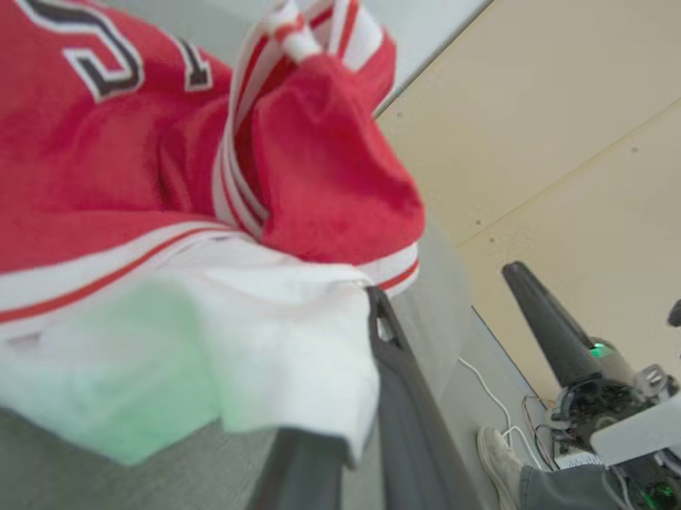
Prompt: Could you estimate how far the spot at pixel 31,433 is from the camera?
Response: 10 centimeters.

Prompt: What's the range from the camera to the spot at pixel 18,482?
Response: 9 centimeters.

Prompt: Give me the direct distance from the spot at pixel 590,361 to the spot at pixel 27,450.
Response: 25 centimeters.

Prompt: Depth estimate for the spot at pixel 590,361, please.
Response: 19 centimeters.

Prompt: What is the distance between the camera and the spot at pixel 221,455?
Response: 14 centimeters.

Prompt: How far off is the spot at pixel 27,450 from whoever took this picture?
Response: 10 centimeters.

